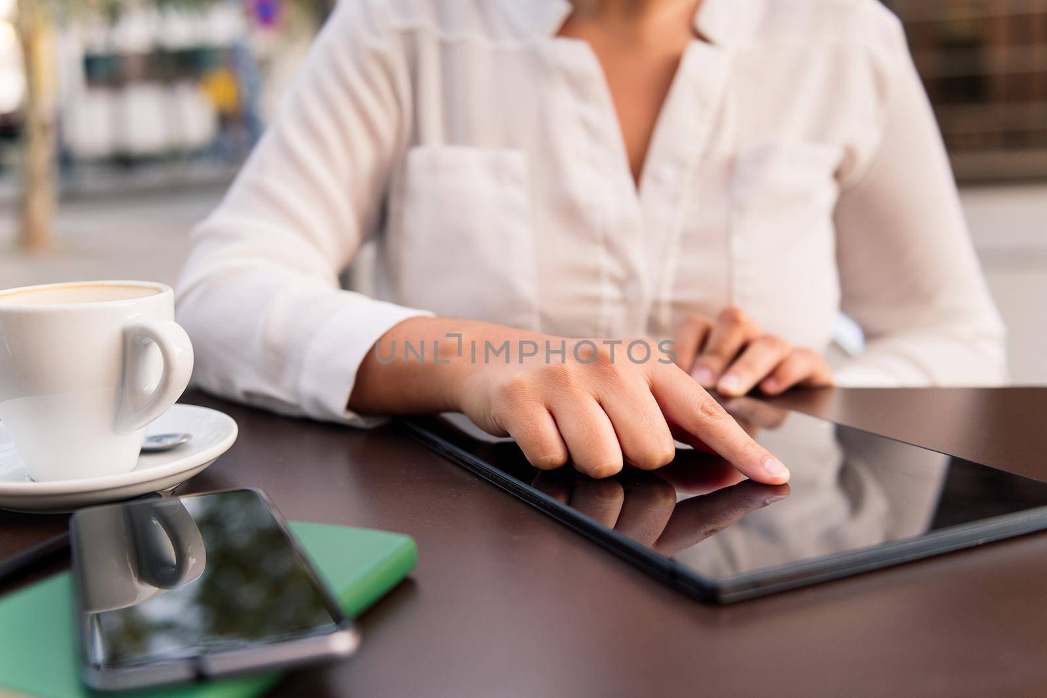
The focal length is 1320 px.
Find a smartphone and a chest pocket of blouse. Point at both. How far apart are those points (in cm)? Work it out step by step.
Smartphone: at (197, 591), depth ≈ 39.1 cm
Chest pocket of blouse: at (786, 239), depth ≈ 85.0 cm
Difference across the image ≈ 30.2 cm
Depth difference = 85.0 - 39.1 = 45.9 cm
Total distance = √(difference across the image² + depth difference²) = √(30.2² + 45.9²) = 54.9 cm
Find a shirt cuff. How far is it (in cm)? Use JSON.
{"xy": [345, 357], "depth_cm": 61.0}
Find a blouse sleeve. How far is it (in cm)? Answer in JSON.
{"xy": [911, 253], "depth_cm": 87.3}
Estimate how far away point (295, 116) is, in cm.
80.7
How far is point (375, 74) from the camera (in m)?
0.82
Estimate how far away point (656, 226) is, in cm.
83.4
